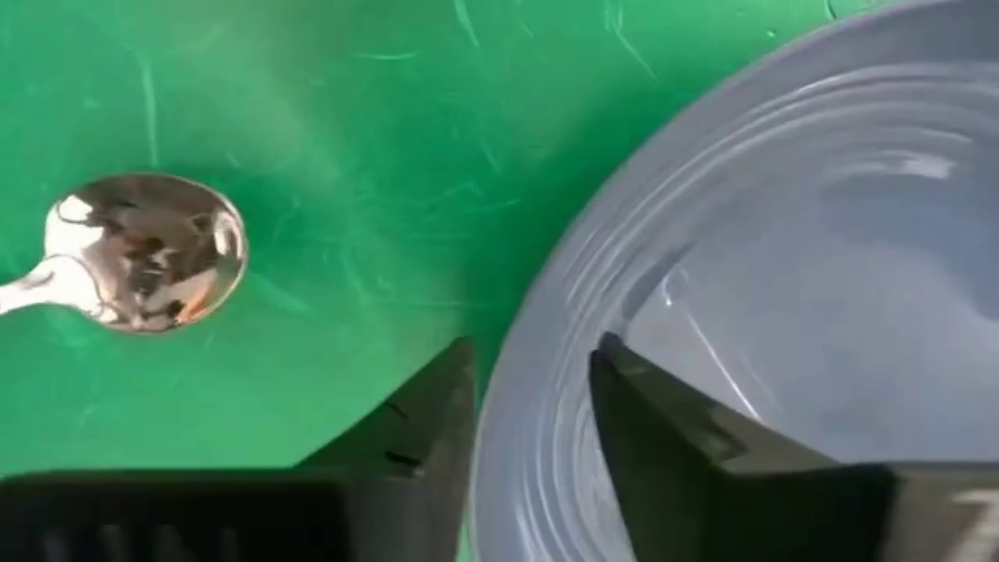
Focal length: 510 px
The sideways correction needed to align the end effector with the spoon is 10 cm left.
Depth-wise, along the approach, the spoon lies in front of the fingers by 2 cm.
